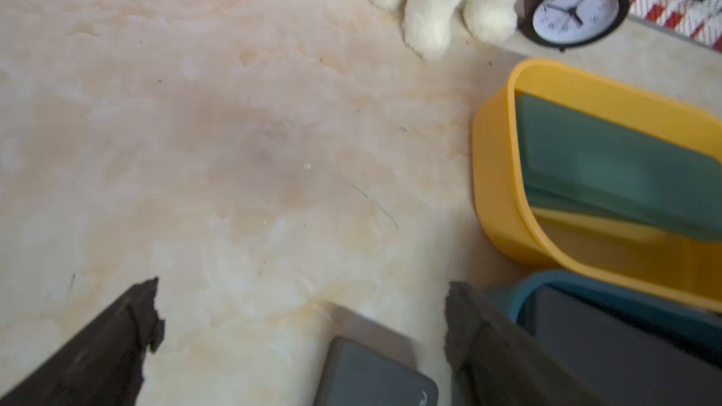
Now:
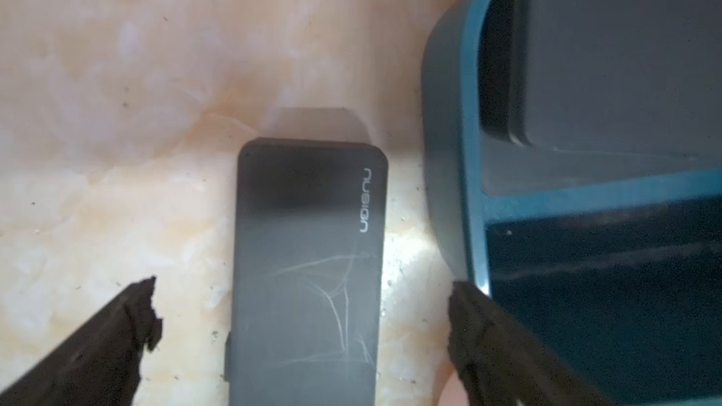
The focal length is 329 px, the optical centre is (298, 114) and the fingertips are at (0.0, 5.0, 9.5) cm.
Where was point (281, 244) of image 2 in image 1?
out of view
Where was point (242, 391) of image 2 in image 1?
out of view
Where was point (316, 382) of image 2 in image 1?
out of view
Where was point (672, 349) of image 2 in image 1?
out of view
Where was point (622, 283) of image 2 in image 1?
out of view
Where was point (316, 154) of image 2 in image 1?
[391, 366]
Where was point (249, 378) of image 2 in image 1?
out of view
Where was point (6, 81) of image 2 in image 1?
[190, 225]
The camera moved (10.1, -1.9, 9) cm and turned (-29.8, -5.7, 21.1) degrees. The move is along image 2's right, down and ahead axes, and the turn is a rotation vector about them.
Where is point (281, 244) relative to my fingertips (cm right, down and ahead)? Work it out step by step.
Match in image 1: out of view, so can't triangulate
Depth by eye: about 14.6 cm
Right of the camera: about -0.8 cm
Down from the camera: about 5.4 cm
Offset = (right, down, depth) - fingertips = (-0.8, 5.4, 14.6) - (0.0, 5.0, 9.5) = (-0.8, 0.4, 5.1) cm
Would closing now pinch that exact spot? no
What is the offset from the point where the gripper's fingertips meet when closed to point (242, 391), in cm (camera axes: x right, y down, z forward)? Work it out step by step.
Match in image 1: out of view, so can't triangulate
Depth by eye: about 14.9 cm
Right of the camera: about -2.5 cm
Down from the camera: about 11.8 cm
Offset = (right, down, depth) - fingertips = (-2.5, 11.8, 14.9) - (0.0, 5.0, 9.5) = (-2.5, 6.8, 5.4) cm
Would closing now pinch that exact spot? no
